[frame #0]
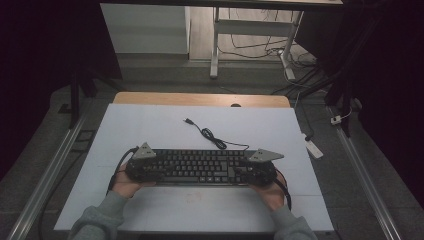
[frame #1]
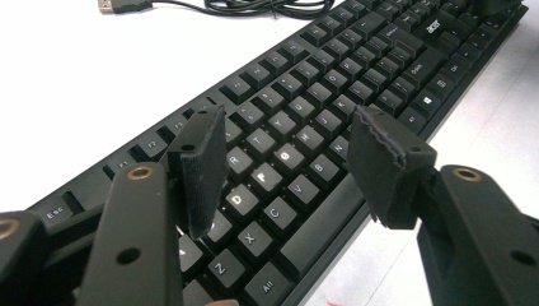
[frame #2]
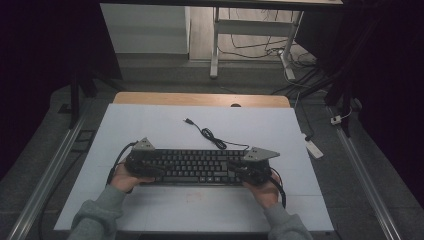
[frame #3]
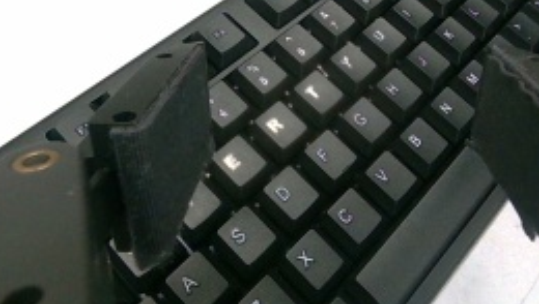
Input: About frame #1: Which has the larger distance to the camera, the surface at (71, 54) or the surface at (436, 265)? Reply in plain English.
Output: Of the two, the surface at (71, 54) and the surface at (436, 265), the farther is the surface at (71, 54).
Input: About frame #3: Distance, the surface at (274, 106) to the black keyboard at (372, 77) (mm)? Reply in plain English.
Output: Straight-line distance, the surface at (274, 106) to the black keyboard at (372, 77): 39 millimetres.
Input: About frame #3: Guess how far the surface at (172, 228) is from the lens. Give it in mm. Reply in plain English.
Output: The depth of the surface at (172, 228) is 94 millimetres.
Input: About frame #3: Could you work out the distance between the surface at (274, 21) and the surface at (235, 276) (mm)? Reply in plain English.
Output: distance from the surface at (274, 21) to the surface at (235, 276) is roughly 93 millimetres
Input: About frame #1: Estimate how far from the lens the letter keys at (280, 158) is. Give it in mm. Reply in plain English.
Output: The range from the camera to the letter keys at (280, 158) is 159 millimetres.
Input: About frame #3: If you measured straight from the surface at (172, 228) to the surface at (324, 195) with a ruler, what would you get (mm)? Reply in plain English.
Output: The Euclidean distance from the surface at (172, 228) to the surface at (324, 195) measures 64 millimetres.
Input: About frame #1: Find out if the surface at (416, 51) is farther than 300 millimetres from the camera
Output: no
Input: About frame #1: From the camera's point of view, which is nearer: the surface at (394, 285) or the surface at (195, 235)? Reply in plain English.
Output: When the surface at (394, 285) and the surface at (195, 235) are compared by distance to the camera, the closer is the surface at (195, 235).
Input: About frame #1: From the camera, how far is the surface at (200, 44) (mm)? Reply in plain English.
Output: The distance from the camera to the surface at (200, 44) is 235 millimetres.
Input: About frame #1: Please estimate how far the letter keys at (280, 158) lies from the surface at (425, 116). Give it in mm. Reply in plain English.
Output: The segment joining the letter keys at (280, 158) and the surface at (425, 116) has a length of 110 millimetres.
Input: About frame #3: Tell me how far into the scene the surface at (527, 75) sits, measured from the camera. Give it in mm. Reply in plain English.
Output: From the lens, the surface at (527, 75) is about 86 millimetres away.
